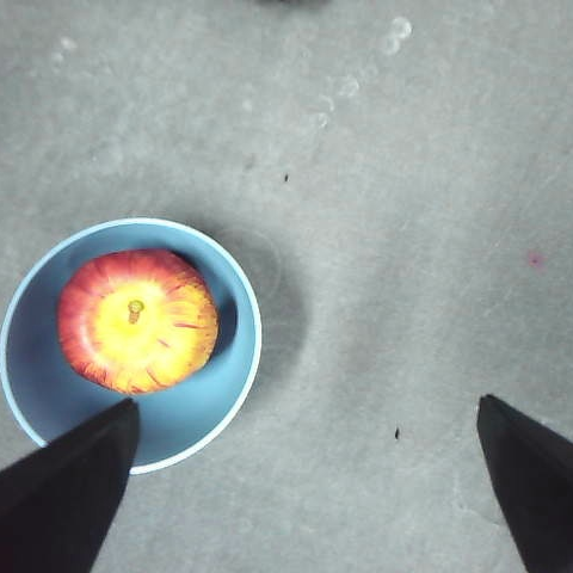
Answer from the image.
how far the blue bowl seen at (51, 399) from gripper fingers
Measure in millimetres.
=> 188
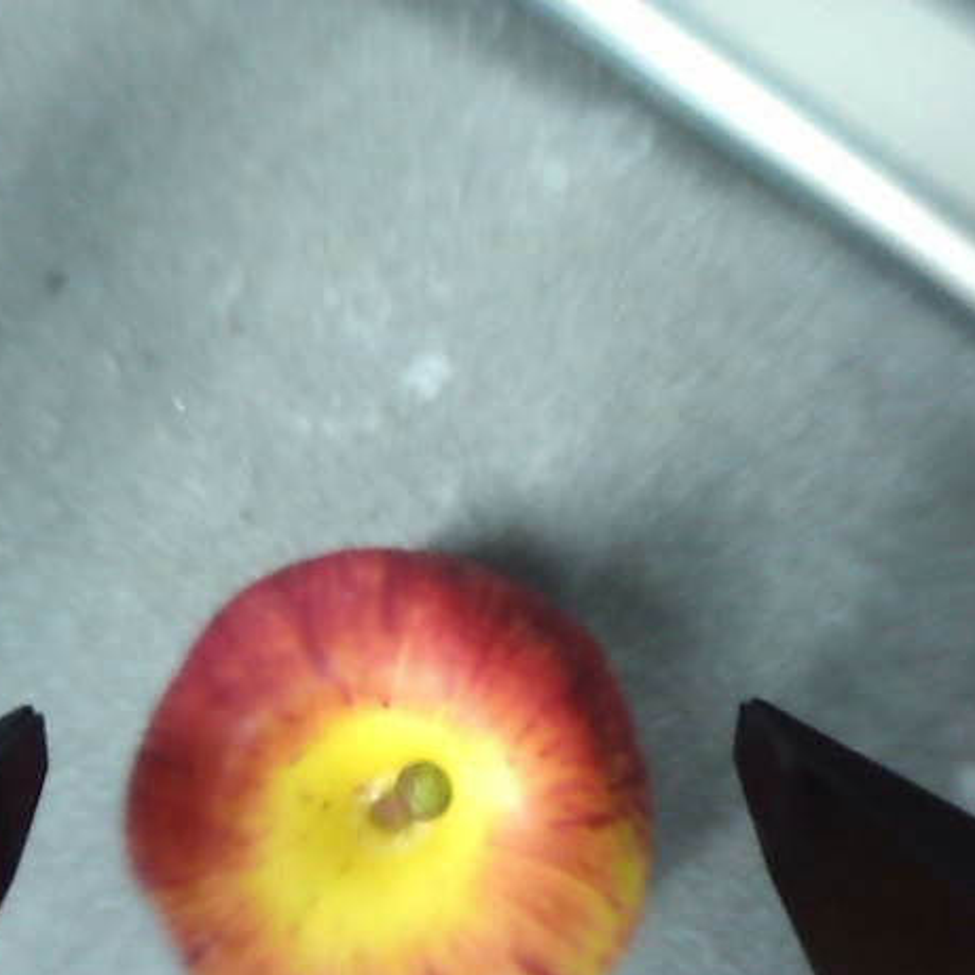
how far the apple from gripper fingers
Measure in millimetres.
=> 13
